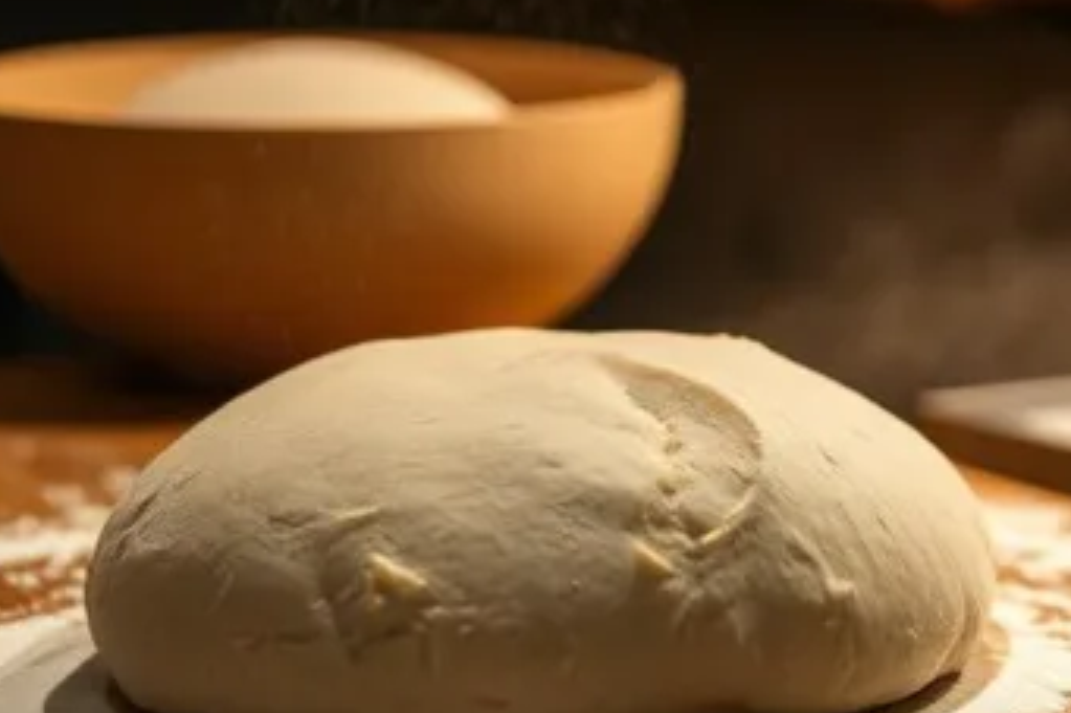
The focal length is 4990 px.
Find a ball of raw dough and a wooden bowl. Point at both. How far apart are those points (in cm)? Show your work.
Ball of raw dough: pixel (538, 551), depth ≈ 124.3 cm
Wooden bowl: pixel (309, 202), depth ≈ 154.2 cm
Offset across the image ≈ 13.4 cm
Depth offset = 154.2 - 124.3 = 29.9 cm
Distance = sqrt(offset across the image^2 + depth offset^2) = sqrt(13.4^2 + 29.9^2) = 32.8 cm
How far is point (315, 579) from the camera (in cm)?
124.1
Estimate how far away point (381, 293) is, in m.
1.557
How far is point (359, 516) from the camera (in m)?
1.252
